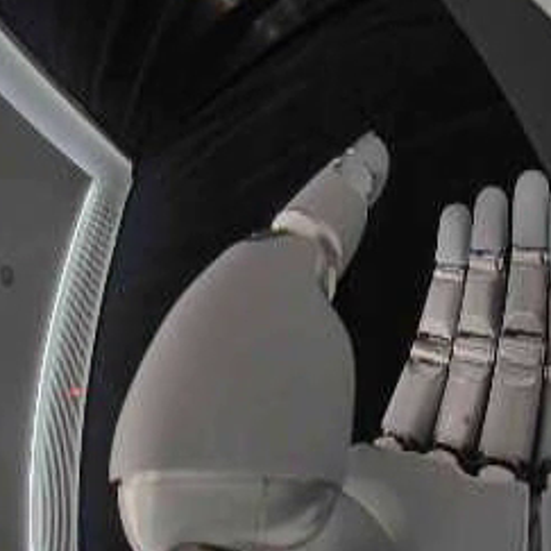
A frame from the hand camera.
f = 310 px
Prompt: Check whether the distance from the camera to the spot at 114,162 is below 4 metres. Write 1 for yes and 0 for no.
Response: 1

Prompt: how about the spot at 105,234, is it farther than 4 metres from the camera
Write 1 for yes and 0 for no.
Response: 0

Prompt: How far is the spot at 223,121 from me, looking through this camera in m? Answer in a sentence.
Response: That's 1.54 metres.

Prompt: In this photo, does the spot at 189,41 lie less than 2 metres from the point the shot was taken from? Write 1 for yes and 0 for no.
Response: 1

Prompt: From the camera's point of view, is the spot at 193,218 more than 4 metres away? Write 1 for yes and 0 for no.
Response: 0

Prompt: Give the 3D distance separating the spot at 125,44 and the spot at 193,218. In m, please. Answer in a sentence.
Response: I get 0.87 metres.

Prompt: Estimate how far from the lens the spot at 125,44 is. In m, please. Answer in a sentence.
Response: The depth is 1.40 metres.

